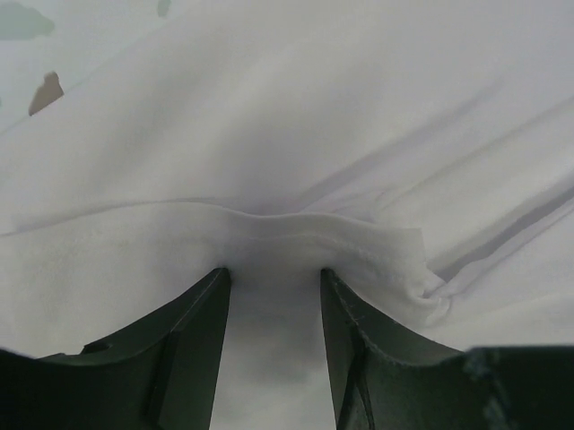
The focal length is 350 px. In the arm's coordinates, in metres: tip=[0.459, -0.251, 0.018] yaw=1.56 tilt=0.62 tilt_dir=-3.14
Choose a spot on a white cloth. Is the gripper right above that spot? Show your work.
White cloth: at (393, 116)
Going straight down, the gripper lands at: (273, 275)
Gap right in the picture ≈ 0.047 m
Gap up in the picture ≈ 0.066 m
Picture right, in the arm's axes = (cos(yaw), sin(yaw)) = (cos(1.56), sin(1.56)) = (0.011, 1.000)
Picture up, in the arm's axes = (-sin(yaw), cos(yaw)) = (-1.000, 0.011)
Move = gap right * picture right + gap up * picture up = 0.047 * (0.011, 1.000) + 0.066 * (-1.000, 0.011) = (-0.065, 0.048) m
New position = tip + move = (0.459, -0.251) + (-0.065, 0.048) = (0.394, -0.203) m
Distance to move = sqrt((-0.065)^2 + 0.048^2) = 0.081 m
Lined up (within 0.02 m)? 0.081 >= 0.02, so no
